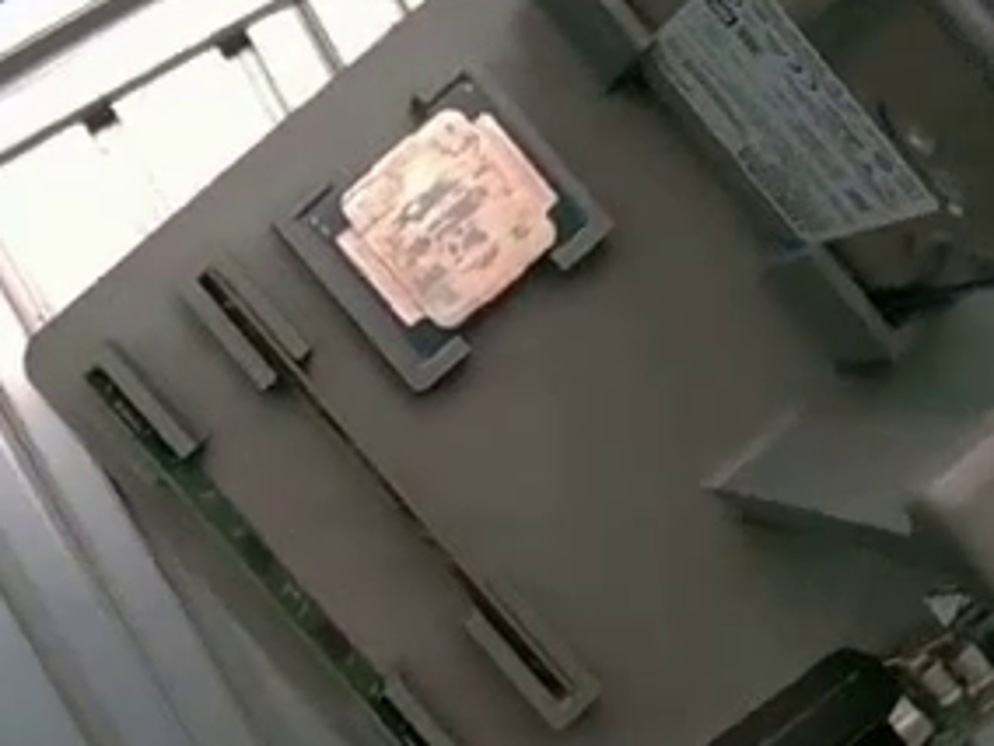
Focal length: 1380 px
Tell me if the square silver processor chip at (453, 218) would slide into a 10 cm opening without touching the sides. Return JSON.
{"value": true}
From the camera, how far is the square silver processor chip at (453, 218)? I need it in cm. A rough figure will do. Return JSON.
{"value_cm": 34}
